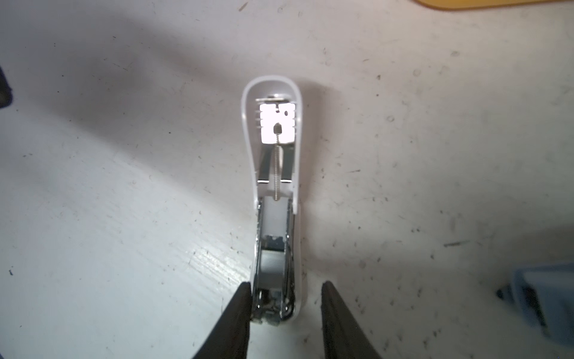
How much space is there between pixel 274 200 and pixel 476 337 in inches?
4.29

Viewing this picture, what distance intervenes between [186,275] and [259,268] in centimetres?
5.6

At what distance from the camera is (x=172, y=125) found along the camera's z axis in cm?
14.0

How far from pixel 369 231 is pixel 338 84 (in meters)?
0.081

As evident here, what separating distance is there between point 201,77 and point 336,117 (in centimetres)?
9.8

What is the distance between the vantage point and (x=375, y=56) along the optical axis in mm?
119

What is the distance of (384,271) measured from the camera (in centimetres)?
10.2

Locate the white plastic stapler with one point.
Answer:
(275, 202)

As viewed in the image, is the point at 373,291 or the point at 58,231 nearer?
the point at 373,291

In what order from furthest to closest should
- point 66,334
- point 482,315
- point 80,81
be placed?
point 80,81
point 66,334
point 482,315

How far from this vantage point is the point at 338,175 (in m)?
0.113

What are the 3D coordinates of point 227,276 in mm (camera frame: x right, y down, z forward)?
(-34, 55, 118)

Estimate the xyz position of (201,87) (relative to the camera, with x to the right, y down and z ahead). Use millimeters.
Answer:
(-59, -58, 140)

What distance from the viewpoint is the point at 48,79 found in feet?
0.563

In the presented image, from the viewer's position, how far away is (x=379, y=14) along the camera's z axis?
0.122 metres

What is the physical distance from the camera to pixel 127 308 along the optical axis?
12.7 cm

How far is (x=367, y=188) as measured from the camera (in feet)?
0.359

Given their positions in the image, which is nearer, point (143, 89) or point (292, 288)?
point (292, 288)
